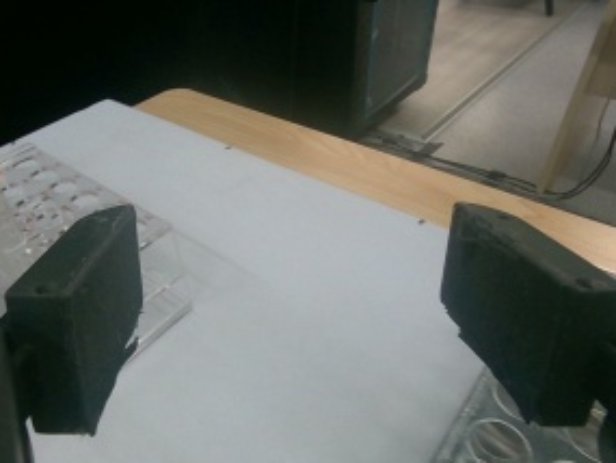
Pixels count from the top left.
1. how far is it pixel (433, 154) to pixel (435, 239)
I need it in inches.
58.2
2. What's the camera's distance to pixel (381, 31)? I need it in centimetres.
155.1
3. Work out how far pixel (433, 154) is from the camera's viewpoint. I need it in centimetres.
175.8
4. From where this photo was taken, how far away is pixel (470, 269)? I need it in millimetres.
95
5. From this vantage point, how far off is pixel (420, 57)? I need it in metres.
1.911
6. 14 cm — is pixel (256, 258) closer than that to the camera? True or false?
False
